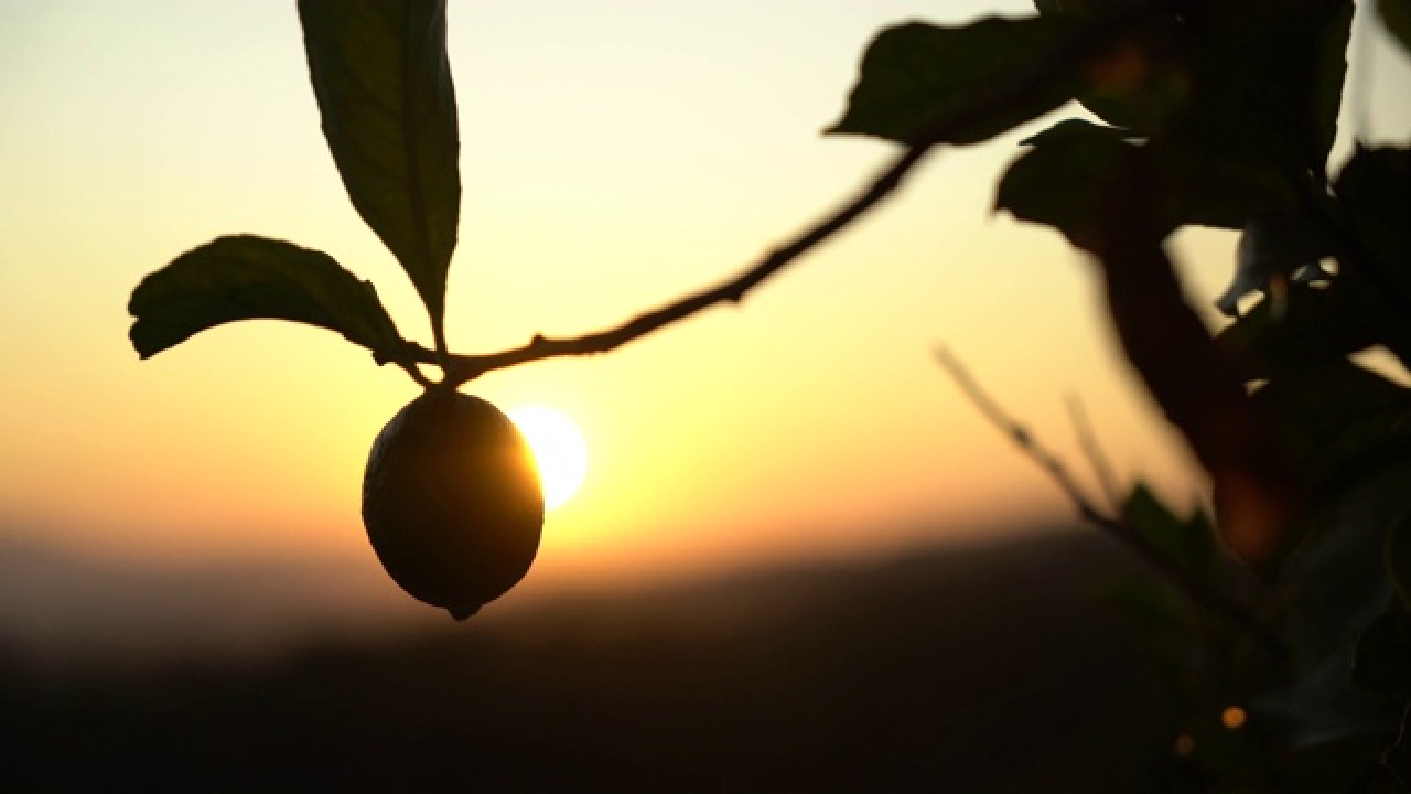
Give me the depth of the small leaf near branch at (x=259, y=296).
(a) 66.0 in
(b) 40.0 in
(c) 24.3 in
(c)
how far away is the surface at (x=905, y=80) from the camera in this shot
(a) 6.8 in
(b) 13.1 in
(c) 25.4 in
(c)
How far from the camera would you say the lemon is?
(a) 24.0 in
(b) 111.1 in
(c) 51.6 in
(a)
I want to know how far the surface at (x=289, y=265) is from the camera.
(a) 24.1 in
(b) 74.1 in
(c) 42.2 in
(a)
How far off is the surface at (x=1085, y=151) from whoever took this picture?
(a) 27.2 in
(b) 53.5 in
(a)
